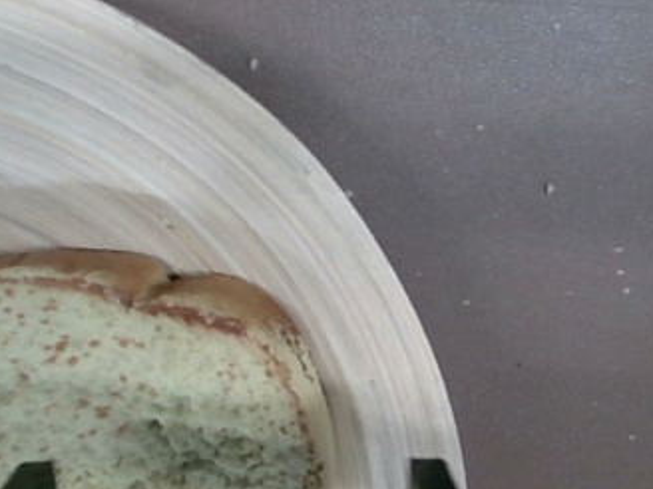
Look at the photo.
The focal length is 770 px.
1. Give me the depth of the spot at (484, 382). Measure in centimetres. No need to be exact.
23 centimetres.
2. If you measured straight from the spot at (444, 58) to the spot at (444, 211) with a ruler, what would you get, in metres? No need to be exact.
0.04 metres.
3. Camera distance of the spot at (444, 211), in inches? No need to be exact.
8 inches.
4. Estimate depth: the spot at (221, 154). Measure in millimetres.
169 millimetres.
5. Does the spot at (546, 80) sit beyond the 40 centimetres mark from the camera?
No.
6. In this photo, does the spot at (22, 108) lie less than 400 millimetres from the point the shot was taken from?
Yes.
